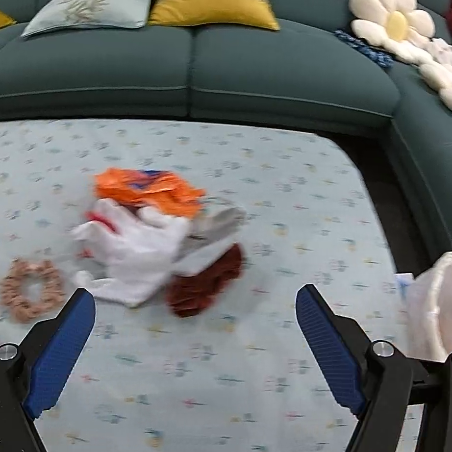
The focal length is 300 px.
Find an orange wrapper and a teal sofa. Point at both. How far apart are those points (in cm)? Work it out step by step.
Orange wrapper: at (148, 187), depth ≈ 32.0 cm
Teal sofa: at (192, 84), depth ≈ 78.6 cm
Difference across the image ≈ 31.9 cm
Depth difference = 78.6 - 32.0 = 46.6 cm
Total distance = sqrt(difference across the image^2 + depth difference^2) = sqrt(31.9^2 + 46.6^2) = 56.5 cm
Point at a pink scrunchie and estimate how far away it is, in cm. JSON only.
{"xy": [28, 290], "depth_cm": 28.2}
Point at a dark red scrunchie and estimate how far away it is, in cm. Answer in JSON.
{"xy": [207, 280], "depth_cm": 27.2}
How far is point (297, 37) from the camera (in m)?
0.847
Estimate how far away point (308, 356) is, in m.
0.260
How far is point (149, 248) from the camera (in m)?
0.286
